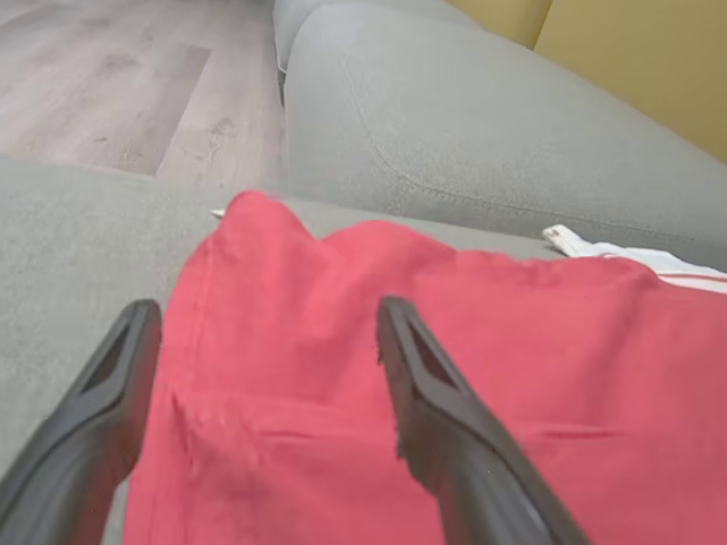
1. Report the depth value at the spot at pixel (623,198). (Unit: centimetres)
59.7 cm.
2. Has the red cloth seen at (560,427) got more than 40 cm of space between it and the camera?
No.
3. What's the camera depth reading for the spot at pixel (451,20)? (Unit: centimetres)
141.6 cm.
4. Can you tell how far the spot at pixel (135,56) is from the camera? (Unit: centimetres)
174.9 cm.
5. which one closer to camera, the spot at pixel (19,363) or the spot at pixel (438,99)?
The spot at pixel (19,363).
6. The spot at pixel (351,287) — depth? (Unit: centimetres)
23.0 cm.
7. How far apart, point to point, are the spot at pixel (19,363) and the spot at pixel (623,198)? (Unit: centimetres)
57.4 cm.
8. Could you work out the distance between the red cloth seen at (560,427) and the spot at pixel (351,287)? (Unit: centimetres)
9.1 cm.
